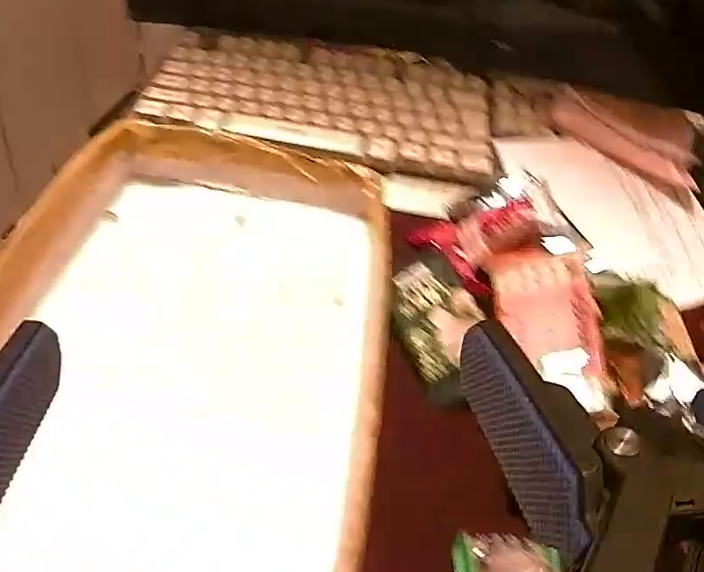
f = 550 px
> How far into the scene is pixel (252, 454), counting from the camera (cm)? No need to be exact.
approx. 24 cm
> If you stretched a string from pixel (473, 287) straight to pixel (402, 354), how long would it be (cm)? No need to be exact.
approx. 5 cm
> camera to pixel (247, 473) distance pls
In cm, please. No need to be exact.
approx. 23 cm
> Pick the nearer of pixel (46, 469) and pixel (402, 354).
pixel (46, 469)
